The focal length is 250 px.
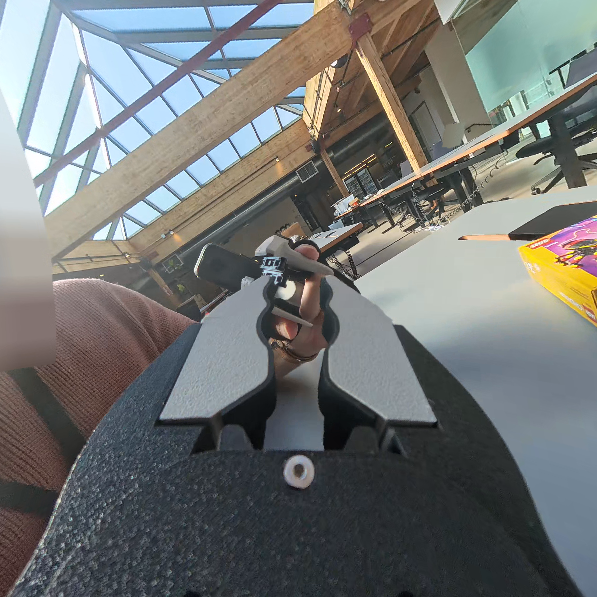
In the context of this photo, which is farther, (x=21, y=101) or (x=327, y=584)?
(x=21, y=101)

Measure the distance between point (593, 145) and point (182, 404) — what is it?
14.813ft

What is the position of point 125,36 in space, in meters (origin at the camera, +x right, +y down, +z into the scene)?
(-2.892, -4.391, 4.194)

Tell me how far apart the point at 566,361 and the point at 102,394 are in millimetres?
449

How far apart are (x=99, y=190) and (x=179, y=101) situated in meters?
2.48

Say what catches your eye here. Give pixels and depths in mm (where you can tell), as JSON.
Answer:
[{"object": "yellow-and-purple cardboard lego box", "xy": [562, 274], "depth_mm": 232}, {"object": "flat black rectangular slab", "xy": [549, 226]}]

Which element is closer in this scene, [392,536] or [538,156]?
[392,536]

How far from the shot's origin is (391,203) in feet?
13.70

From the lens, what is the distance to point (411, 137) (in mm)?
4024

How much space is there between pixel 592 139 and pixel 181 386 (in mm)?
3323

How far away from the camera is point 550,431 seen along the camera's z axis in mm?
174

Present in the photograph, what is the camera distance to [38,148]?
4.51 metres

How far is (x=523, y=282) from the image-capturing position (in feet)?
1.06

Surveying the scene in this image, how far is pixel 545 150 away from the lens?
6.662 feet

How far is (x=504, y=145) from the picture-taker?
71.04 inches

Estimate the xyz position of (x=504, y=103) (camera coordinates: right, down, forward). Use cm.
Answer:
(319.0, -302.2, 388.5)

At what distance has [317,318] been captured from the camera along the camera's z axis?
9.44 inches
